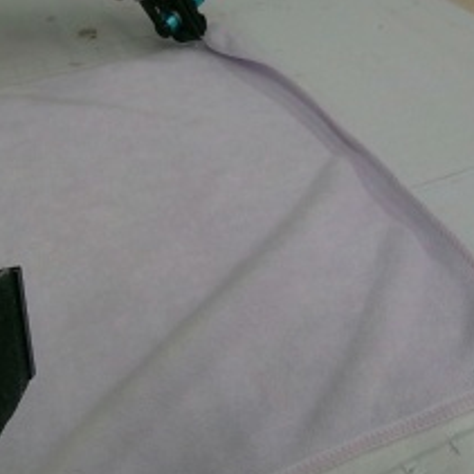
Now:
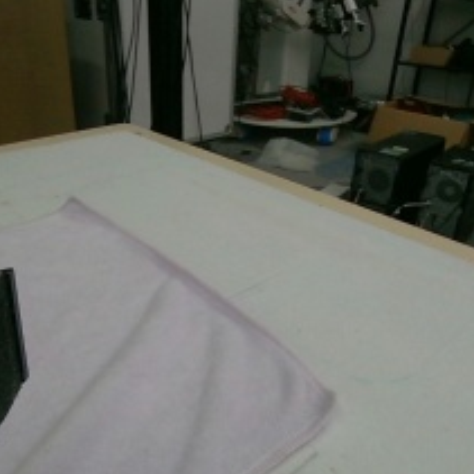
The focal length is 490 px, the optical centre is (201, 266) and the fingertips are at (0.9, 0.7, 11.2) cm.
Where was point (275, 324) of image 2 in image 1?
[469, 234]
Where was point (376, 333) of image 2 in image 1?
out of view
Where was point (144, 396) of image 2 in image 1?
[295, 298]
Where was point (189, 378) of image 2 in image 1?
[351, 287]
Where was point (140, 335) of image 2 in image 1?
[299, 219]
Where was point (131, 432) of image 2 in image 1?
[275, 339]
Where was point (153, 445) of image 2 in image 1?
[298, 361]
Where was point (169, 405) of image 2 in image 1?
[322, 315]
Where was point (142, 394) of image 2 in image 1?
[293, 294]
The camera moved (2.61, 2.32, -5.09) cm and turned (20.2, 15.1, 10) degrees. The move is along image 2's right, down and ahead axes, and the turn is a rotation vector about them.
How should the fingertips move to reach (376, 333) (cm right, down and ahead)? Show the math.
In image 1: out of view, so can't triangulate
Estimated depth ~ 33.8 cm
Right of the camera = (x - centre x) * depth / focal length = (376 - 201) * 33.8 / 490 = 12.1 cm
Down from the camera = (y - centre y) * depth / focal length = (333 - 266) * 33.8 / 490 = 4.6 cm
Offset = (right, down, depth) - fingertips = (12.1, 4.6, 33.8) - (0.9, 0.7, 11.2) = (11.2, 3.9, 22.6) cm
Between the fingers? no
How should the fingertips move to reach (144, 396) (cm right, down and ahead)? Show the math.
In image 1: (295, 298)
Lens distortion: small
Without the rotation = (295, 298) rotated by (-20.2, -15.1, -10) degrees = (187, 474)
Disparity in y = 474 - 396 = 78 px
Pixels from centre = 474 - 266 = 208 px
Depth = (focal length * move down - pixels from centre * move ahead) / disparity = (490 * 2.32 - 208 * (-5.09)) / 78 = (1136.8 - (-1058.72)) / 78 = 2195.52 / 78 = 28.1 cm
Right of the camera = (x - centre x) * depth / focal length = (144 - 201) * 28.1 / 490 = -3.3 cm
Down from the camera = (y - centre y) * depth / focal length = (396 - 266) * 28.1 / 490 = 7.5 cm
Offset = (right, down, depth) - fingertips = (-3.3, 7.5, 28.1) - (0.9, 0.7, 11.2) = (-4.2, 6.8, 16.9) cm
Between the fingers? no
